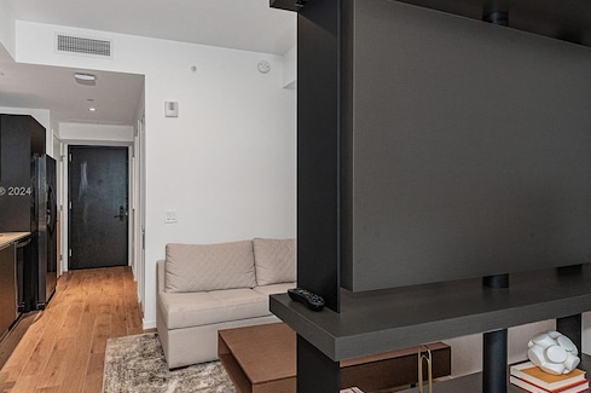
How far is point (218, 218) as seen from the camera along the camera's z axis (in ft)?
12.7

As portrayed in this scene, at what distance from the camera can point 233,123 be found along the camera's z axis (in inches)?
155

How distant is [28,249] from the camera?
4.00m

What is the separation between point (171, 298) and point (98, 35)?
2.38m

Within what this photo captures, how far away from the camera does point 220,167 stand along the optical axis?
3872mm

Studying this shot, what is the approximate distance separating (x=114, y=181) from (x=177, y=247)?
12.7 ft

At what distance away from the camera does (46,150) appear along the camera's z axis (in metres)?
4.64

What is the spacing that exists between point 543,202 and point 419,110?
0.52 metres

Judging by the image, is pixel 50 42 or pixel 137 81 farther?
pixel 137 81

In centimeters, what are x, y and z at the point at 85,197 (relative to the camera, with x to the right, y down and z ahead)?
(-359, 2, 638)

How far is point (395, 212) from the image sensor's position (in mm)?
962

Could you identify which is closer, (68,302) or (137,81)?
(137,81)

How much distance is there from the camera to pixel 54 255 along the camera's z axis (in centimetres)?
478

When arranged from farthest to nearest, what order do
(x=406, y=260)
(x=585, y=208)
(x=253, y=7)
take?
1. (x=253, y=7)
2. (x=585, y=208)
3. (x=406, y=260)

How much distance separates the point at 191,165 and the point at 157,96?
717 mm

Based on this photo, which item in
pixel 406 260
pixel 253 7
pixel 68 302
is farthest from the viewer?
pixel 68 302

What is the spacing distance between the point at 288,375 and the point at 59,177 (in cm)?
560

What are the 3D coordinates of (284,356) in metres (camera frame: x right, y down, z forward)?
(-0.07, 0.93, 2.28)

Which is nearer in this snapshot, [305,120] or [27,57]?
[305,120]

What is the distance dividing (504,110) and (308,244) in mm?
663

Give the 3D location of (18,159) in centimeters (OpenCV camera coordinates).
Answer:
(-293, -39, 389)

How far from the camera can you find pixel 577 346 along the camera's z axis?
1.47 meters

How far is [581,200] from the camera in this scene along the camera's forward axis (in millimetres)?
1287
